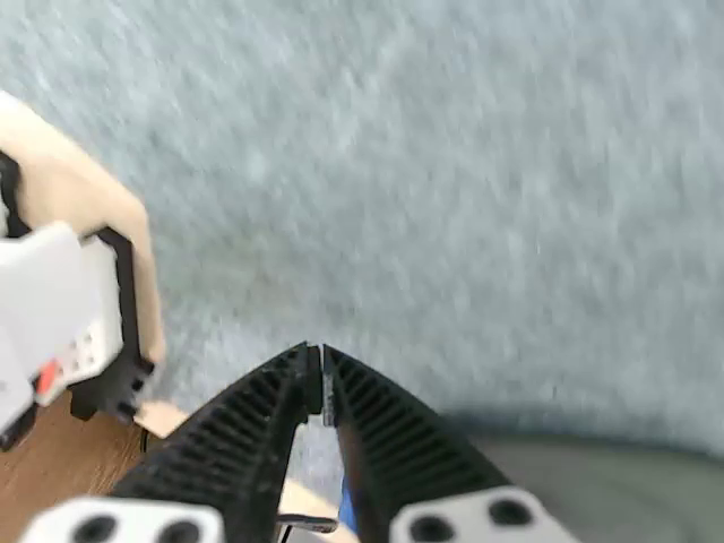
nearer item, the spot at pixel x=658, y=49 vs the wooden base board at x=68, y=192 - the spot at pixel x=658, y=49
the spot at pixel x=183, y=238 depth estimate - 23 centimetres
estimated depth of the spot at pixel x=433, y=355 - 24 centimetres
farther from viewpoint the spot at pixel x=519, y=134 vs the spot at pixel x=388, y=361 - the spot at pixel x=388, y=361
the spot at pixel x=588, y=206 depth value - 19 centimetres
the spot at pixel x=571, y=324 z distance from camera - 22 centimetres
